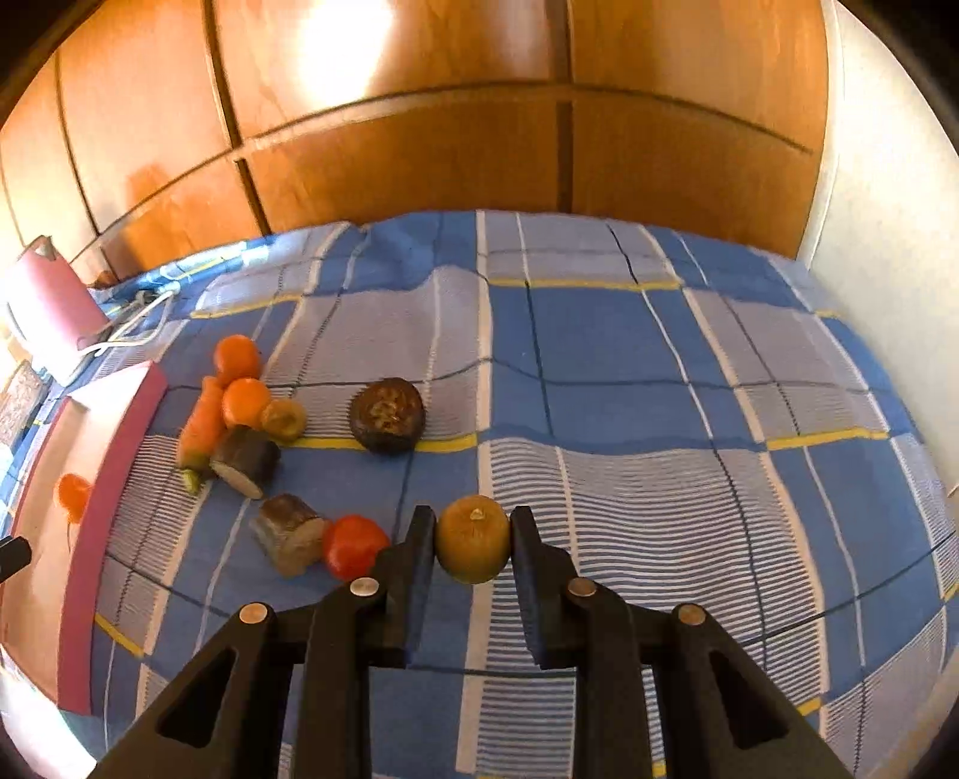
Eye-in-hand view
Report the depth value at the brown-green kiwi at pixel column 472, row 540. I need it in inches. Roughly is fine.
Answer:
4 in.
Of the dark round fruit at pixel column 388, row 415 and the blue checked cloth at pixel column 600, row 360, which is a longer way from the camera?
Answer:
The blue checked cloth, I'd say.
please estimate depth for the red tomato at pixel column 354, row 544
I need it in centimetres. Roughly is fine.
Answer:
Somewhere near 14 cm.
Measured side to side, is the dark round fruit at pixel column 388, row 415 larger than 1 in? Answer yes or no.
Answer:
Yes.
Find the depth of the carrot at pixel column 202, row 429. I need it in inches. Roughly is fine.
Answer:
It's 7 in away.
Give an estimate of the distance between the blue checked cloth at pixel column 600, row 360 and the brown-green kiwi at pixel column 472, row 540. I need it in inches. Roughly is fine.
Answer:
Somewhere around 6 in.
